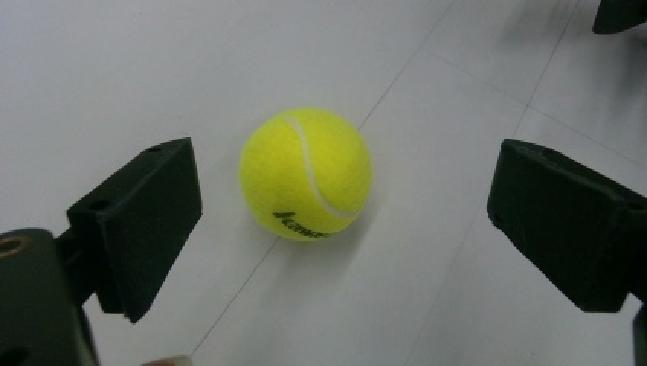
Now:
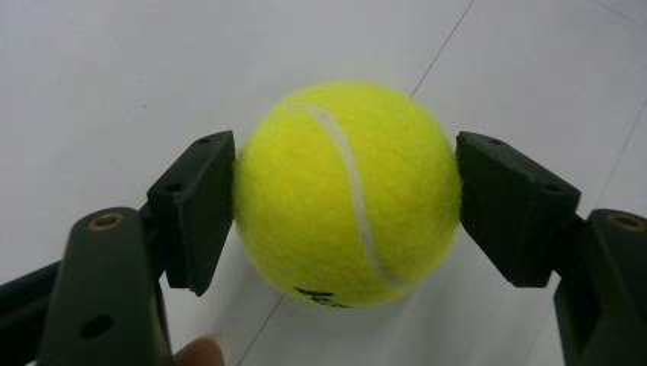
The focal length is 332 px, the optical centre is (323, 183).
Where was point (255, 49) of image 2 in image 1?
[256, 101]
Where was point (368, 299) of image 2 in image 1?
[314, 218]
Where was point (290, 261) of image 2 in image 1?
[271, 191]
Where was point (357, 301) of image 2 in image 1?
[308, 219]
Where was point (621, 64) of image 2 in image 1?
[496, 116]
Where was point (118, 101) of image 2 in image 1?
[165, 128]
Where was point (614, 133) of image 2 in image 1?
[493, 158]
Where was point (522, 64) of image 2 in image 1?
[431, 114]
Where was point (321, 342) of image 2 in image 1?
[291, 284]
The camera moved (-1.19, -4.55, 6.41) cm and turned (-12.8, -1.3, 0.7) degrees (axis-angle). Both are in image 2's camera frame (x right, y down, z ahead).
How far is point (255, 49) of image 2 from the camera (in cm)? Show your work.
Match in image 1: (256, 101)
Lens distortion: small
Without the rotation = (256, 101) rotated by (12.8, 1.3, -0.7) degrees = (257, 18)
Parallax in y = 18 - 49 = -31 px
Pixels from centre = 18 - 183 = -165 px
Depth = (focal length * move down - pixels from centre * move ahead) / parallax = (332 * (-4.55) - (-165) * 6.41) / (-31) = (-1510.6 - (-1057.65)) / (-31) = -452.95 / (-31) = 14.6 cm
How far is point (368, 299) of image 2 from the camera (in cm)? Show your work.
Match in image 1: (314, 218)
Lens distortion: small
Without the rotation = (314, 218) rotated by (12.8, 1.3, -0.7) degrees = (322, 144)
Parallax in y = 144 - 299 = -155 px
Pixels from centre = 144 - 183 = -39 px
Depth = (focal length * move down - pixels from centre * move ahead) / parallax = (332 * (-4.55) - (-39) * 6.41) / (-155) = (-1510.6 - (-249.99)) / (-155) = -1260.61 / (-155) = 8.1 cm
